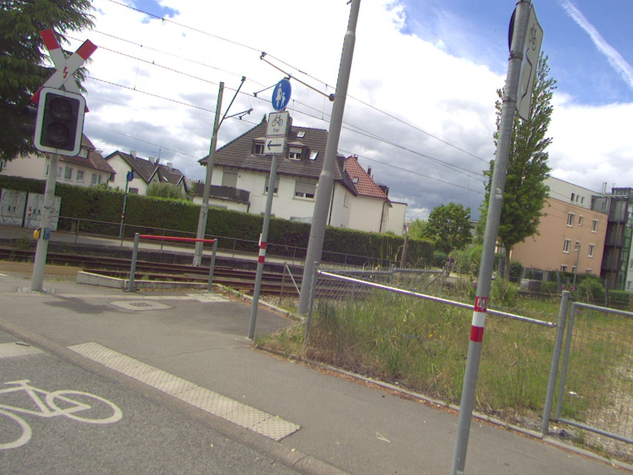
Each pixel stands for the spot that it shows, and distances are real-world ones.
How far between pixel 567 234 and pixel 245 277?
4082cm

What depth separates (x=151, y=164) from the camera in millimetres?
75168

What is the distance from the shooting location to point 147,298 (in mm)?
8518

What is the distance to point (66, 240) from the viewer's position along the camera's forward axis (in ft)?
59.8

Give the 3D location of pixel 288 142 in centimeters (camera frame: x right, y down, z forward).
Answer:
(-36, -119, 602)

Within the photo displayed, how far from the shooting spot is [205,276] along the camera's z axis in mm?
15537

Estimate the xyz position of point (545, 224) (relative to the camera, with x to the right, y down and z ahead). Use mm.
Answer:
(22827, -1245, 43606)

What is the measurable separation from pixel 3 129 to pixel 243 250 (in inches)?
441

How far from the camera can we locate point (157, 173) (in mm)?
69050

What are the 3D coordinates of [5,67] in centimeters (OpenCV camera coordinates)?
(-1181, -626, 1861)

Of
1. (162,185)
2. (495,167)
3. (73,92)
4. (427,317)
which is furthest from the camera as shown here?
(162,185)

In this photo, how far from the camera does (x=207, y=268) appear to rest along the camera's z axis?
19.5m

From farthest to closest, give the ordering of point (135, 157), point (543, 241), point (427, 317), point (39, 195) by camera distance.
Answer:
point (135, 157) > point (543, 241) > point (39, 195) > point (427, 317)

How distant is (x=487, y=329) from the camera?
7.03 meters

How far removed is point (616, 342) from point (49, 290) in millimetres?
10821

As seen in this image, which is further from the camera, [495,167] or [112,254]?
[495,167]

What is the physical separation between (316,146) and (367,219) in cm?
1422

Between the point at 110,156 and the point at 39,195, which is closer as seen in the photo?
the point at 39,195

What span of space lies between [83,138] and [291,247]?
14426 millimetres

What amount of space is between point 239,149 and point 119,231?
20.0m

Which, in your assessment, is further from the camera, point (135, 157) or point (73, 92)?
point (135, 157)

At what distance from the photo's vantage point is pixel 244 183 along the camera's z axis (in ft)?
127

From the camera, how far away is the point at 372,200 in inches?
2033
